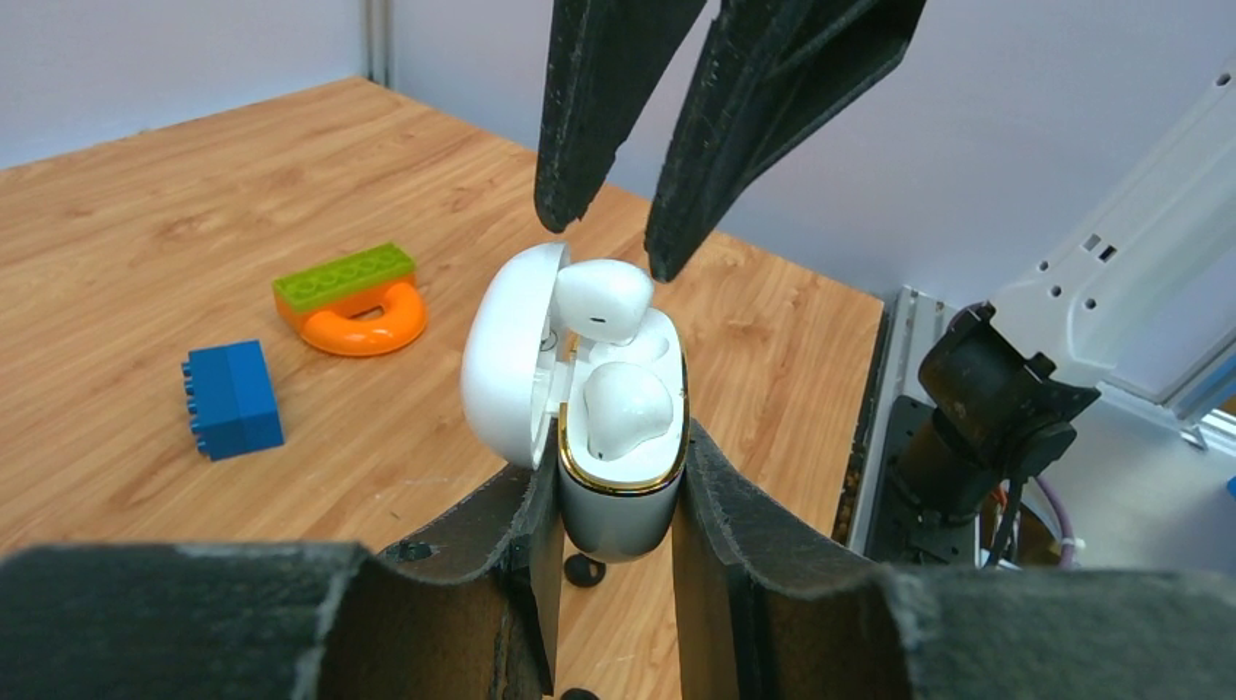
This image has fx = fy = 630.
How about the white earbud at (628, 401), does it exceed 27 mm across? no
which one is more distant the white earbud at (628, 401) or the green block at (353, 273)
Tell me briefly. The farther one is the green block.
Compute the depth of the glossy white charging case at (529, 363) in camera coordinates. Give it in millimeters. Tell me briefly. I'd estimate 99 mm.
